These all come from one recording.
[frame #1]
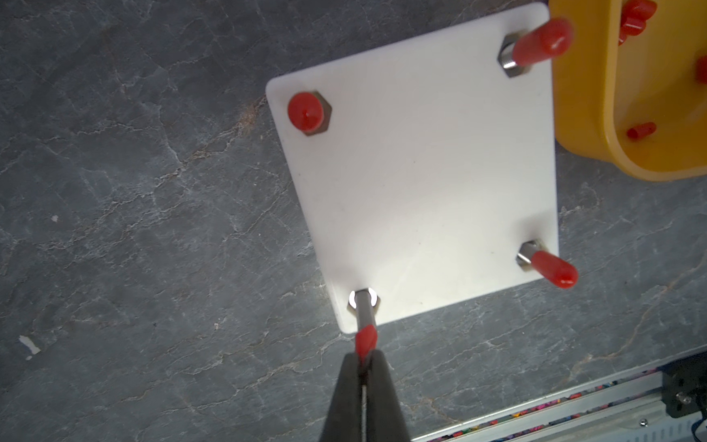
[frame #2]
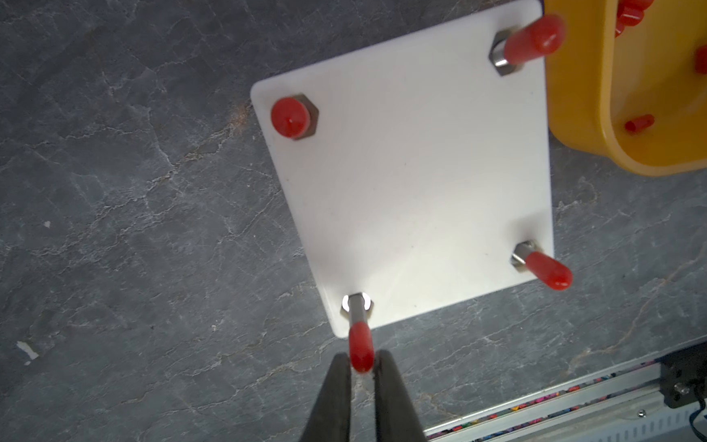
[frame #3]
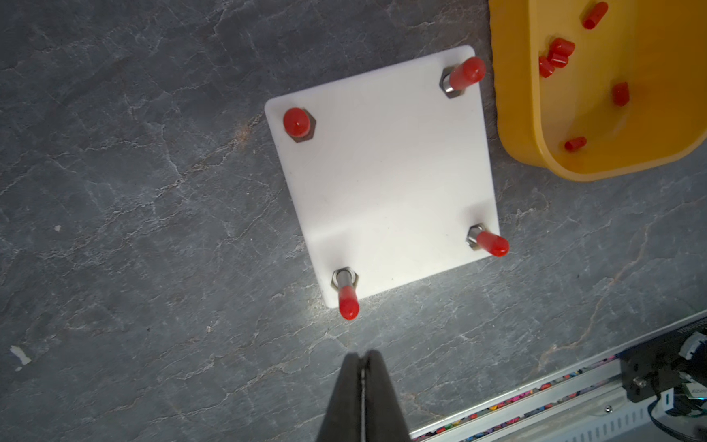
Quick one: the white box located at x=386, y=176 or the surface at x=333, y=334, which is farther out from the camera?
surface at x=333, y=334

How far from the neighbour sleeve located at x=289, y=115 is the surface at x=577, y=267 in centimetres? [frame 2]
29.8

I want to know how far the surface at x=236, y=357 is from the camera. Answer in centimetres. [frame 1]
26.0

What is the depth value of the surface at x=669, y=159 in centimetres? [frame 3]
20.8

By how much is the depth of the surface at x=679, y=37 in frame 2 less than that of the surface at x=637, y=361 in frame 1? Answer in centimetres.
9.8

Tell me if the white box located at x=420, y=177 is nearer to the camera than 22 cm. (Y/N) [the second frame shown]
Y

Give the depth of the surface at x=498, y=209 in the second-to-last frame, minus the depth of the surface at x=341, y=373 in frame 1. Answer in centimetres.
3.0

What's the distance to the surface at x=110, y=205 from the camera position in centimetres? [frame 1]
21.3

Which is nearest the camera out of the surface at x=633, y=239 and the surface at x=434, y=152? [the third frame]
surface at x=434, y=152

